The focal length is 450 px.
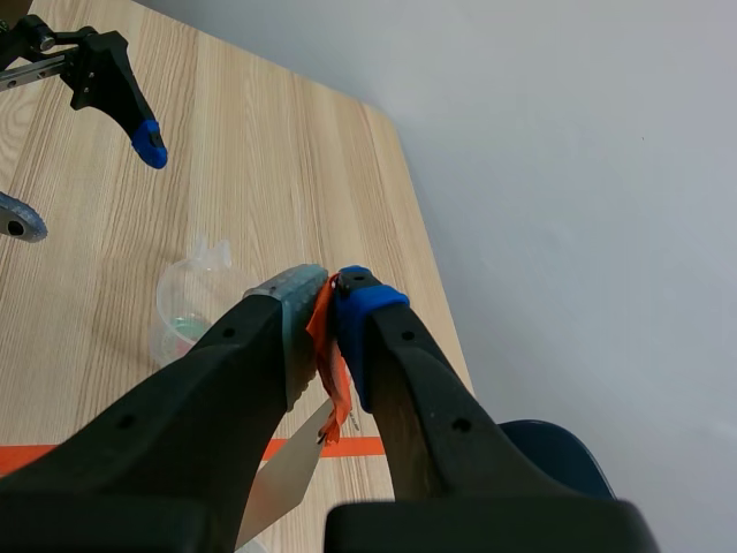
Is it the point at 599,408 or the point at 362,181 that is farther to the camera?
the point at 599,408

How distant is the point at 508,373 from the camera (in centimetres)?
124.5

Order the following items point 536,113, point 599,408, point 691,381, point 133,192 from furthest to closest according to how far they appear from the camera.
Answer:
point 599,408 > point 691,381 > point 536,113 > point 133,192

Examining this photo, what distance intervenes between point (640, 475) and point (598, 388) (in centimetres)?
37.4

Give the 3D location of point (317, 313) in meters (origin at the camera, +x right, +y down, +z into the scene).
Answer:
(-0.014, 0.010, 0.112)

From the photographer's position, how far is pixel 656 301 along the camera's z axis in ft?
3.180

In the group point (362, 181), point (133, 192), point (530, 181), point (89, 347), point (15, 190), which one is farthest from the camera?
point (530, 181)

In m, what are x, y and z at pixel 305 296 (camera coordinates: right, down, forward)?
(-0.017, 0.005, 0.109)

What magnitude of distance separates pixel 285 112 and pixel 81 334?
485 mm

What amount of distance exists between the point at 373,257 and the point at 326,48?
483 millimetres

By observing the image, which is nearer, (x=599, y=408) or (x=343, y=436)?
(x=343, y=436)

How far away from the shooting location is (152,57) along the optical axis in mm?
637

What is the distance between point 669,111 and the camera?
29.85 inches

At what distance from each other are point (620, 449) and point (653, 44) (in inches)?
41.97

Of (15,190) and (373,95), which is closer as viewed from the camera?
(15,190)

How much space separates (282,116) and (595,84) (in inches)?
21.26

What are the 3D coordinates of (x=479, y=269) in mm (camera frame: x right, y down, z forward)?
(248, -12, 1075)

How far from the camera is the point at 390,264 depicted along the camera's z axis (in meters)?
0.687

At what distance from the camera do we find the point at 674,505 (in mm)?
1328

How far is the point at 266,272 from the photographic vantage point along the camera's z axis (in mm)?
551

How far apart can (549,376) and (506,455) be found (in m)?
1.248

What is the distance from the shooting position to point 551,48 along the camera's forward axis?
765 mm

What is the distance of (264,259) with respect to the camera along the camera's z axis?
1.829ft
